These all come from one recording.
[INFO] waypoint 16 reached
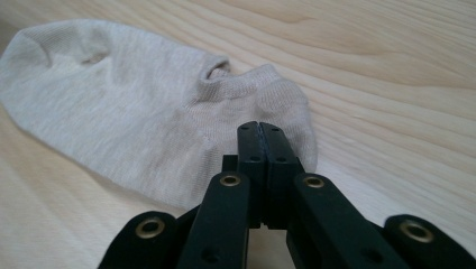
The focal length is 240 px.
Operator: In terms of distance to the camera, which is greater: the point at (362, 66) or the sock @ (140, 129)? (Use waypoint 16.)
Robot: the point at (362, 66)
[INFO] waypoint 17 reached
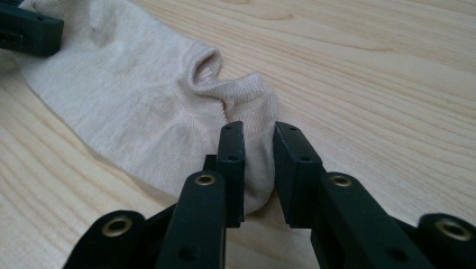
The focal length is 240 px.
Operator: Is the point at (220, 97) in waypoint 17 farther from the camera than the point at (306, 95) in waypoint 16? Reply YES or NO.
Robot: NO
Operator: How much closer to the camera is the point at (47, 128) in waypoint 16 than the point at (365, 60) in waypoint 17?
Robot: 3.1 cm
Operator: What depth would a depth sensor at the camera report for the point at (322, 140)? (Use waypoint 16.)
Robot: ~11.7 cm
